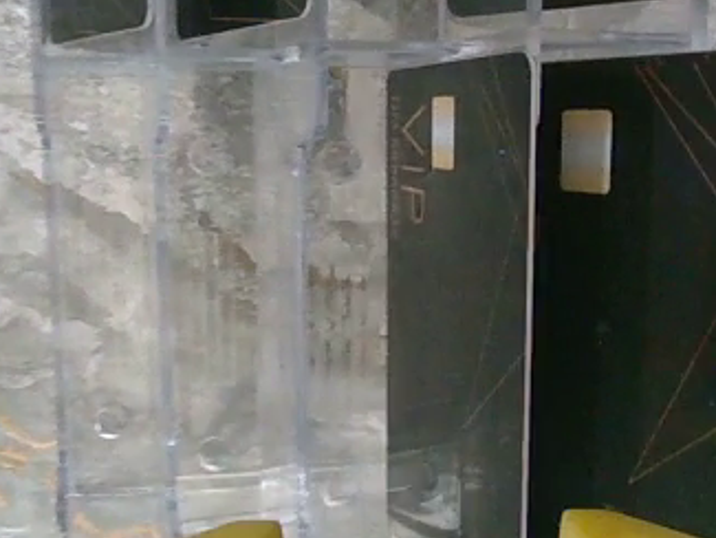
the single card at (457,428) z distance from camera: 0.129 meters.
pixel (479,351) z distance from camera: 0.120 meters.
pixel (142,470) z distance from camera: 0.207 meters.
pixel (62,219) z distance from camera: 0.195 meters.
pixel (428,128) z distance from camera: 0.134 meters.
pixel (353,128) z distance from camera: 0.197 meters.
